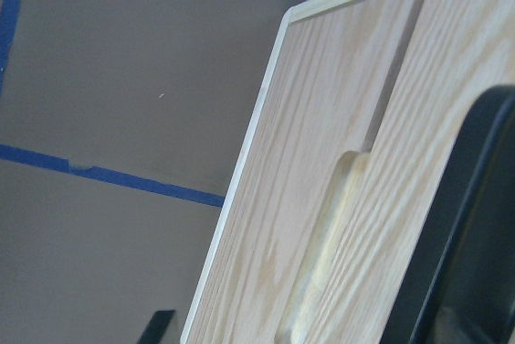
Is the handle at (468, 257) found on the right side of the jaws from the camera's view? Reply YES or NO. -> YES.
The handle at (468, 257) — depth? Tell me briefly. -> The camera sees the handle at (468, 257) at a depth of 5.2 inches.
